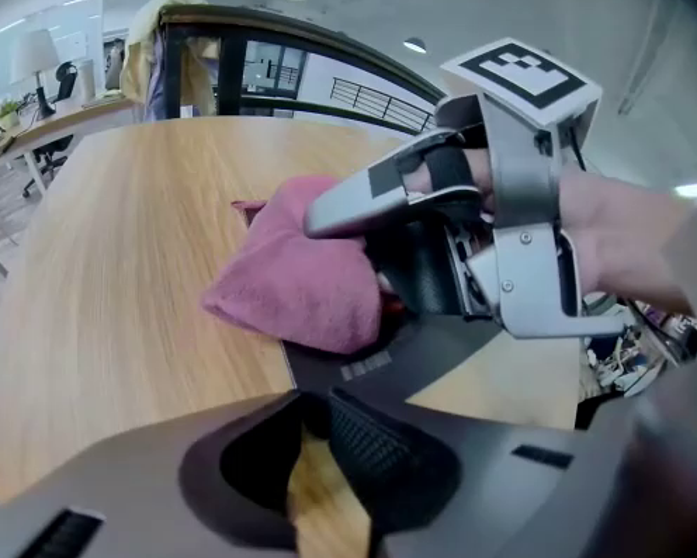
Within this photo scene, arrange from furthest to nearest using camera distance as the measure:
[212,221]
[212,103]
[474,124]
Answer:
1. [212,103]
2. [212,221]
3. [474,124]

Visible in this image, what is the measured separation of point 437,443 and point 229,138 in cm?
42.0

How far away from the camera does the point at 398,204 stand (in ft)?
0.318

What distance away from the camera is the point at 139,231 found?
4.58 inches

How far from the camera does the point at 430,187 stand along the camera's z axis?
9.4cm

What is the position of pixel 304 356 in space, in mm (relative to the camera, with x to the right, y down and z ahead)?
(-24, 45, 114)

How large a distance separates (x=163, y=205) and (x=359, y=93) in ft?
22.559

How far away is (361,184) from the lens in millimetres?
108

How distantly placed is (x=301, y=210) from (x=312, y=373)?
0.108 m

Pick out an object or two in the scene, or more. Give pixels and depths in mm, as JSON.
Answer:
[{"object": "cloth", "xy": [294, 283], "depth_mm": 109}]

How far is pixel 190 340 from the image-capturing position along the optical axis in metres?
0.092

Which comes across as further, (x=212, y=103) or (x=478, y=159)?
(x=212, y=103)

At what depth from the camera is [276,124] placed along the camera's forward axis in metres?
0.390

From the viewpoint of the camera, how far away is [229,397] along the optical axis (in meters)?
0.085

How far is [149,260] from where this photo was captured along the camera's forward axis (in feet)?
0.352

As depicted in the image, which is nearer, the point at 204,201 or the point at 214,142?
the point at 204,201

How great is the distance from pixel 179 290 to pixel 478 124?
0.187 meters

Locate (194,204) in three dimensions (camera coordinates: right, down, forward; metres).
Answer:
(-0.138, -0.071, 0.156)
